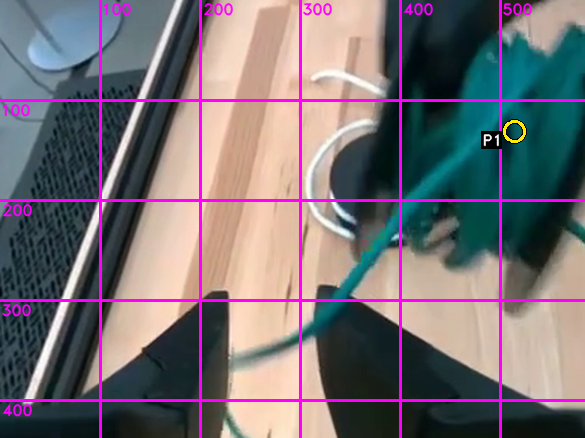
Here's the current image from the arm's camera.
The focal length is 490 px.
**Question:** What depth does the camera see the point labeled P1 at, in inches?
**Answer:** 3.3 in

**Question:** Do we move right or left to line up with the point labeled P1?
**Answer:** right

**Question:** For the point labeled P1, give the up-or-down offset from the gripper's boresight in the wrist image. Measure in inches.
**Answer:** 1.7 in up

